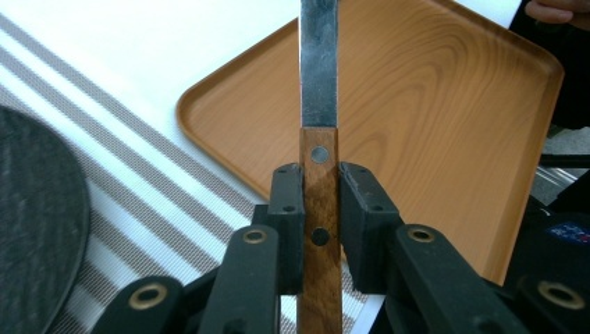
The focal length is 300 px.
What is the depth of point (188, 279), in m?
0.186
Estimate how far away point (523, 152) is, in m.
0.288
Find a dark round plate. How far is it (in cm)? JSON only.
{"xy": [43, 191], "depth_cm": 18.4}
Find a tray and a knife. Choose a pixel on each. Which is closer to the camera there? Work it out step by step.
Tray: at (450, 85), depth ≈ 32.0 cm
Knife: at (320, 297), depth ≈ 8.8 cm
Comparison: 8.8 < 32.0
Closer: knife
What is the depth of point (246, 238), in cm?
7.0
